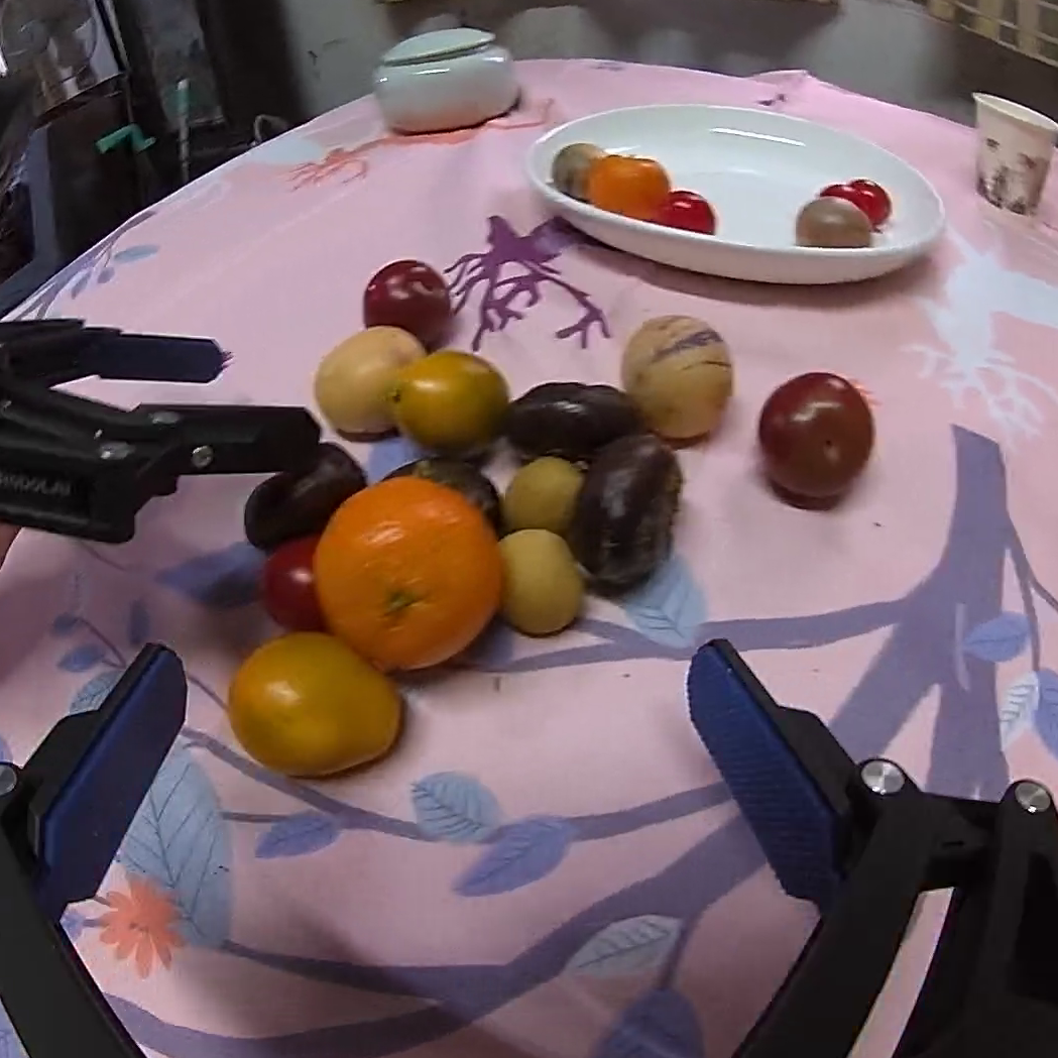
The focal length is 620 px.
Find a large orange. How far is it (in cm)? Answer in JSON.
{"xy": [406, 560], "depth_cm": 13.6}
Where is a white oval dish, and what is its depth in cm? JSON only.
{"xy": [753, 163], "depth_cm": 34.7}
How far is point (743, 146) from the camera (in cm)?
35.8
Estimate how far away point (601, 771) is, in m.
0.138
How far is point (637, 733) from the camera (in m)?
0.142
